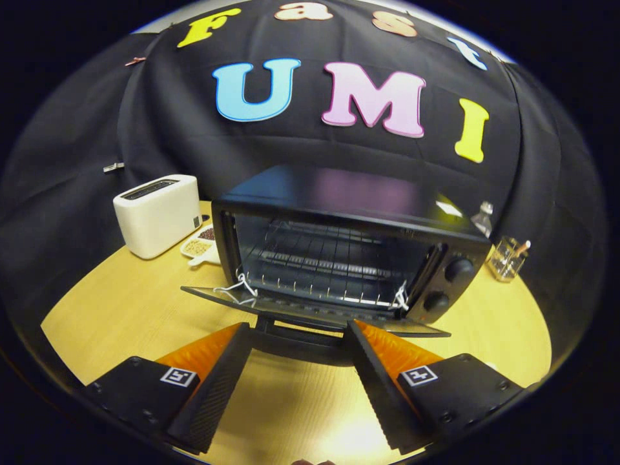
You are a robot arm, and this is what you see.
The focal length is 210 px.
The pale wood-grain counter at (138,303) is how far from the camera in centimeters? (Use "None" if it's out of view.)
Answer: Looks like 27.1 centimeters.
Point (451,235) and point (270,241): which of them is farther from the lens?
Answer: The farther one is point (270,241).
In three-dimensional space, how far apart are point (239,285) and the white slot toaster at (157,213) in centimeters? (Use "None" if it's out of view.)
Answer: That's roughly 26.5 centimeters.
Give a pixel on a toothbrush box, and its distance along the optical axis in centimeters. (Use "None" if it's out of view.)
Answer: None
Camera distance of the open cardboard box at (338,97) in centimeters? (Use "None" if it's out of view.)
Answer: None
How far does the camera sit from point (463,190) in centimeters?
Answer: Around 67.8 centimeters.
